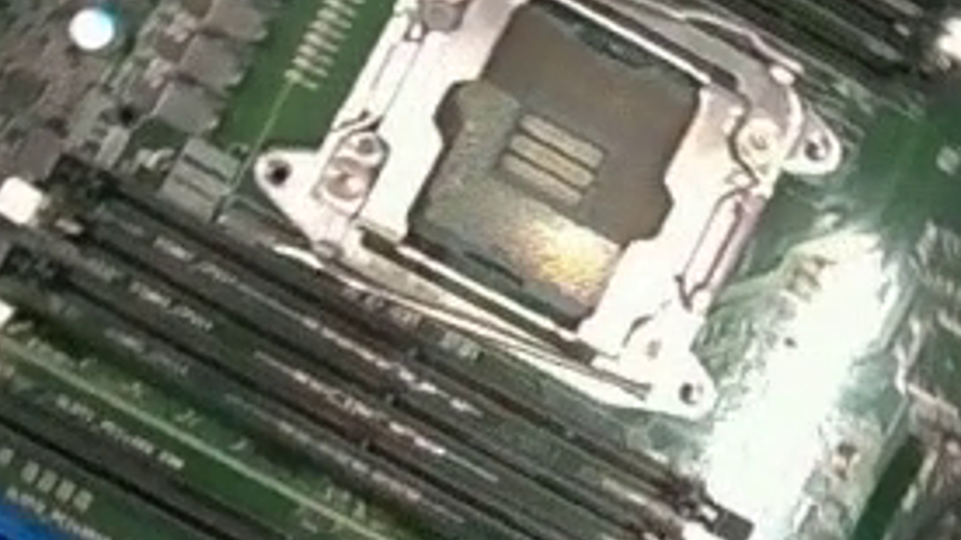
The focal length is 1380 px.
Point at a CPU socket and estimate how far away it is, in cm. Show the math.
Position in the image: (555, 155)
Endpoints: (362, 66), (743, 246)
Apparent size = sqrt((743 - 362)^2 + (246 - 66)^2) = 421 px
Actual size: about 8.5 cm
Depth = focal length * actual size / apparent size = 1380 * 8.5 / 421 = 27.9 cm
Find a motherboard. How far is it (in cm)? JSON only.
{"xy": [430, 172], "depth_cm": 27.6}
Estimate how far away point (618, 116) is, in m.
0.28
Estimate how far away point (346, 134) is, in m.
0.28
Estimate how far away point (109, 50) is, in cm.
27.6
